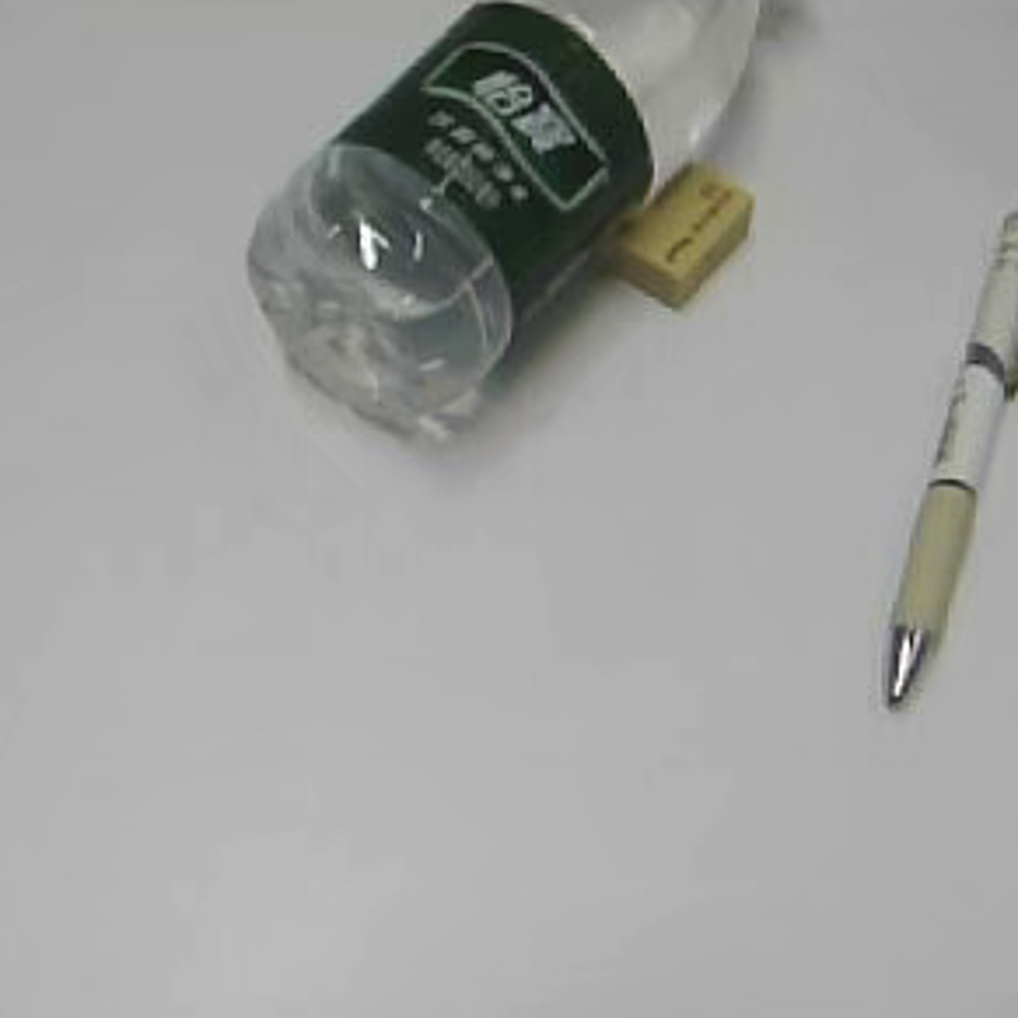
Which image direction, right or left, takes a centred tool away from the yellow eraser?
left

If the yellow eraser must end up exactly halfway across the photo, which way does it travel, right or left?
left

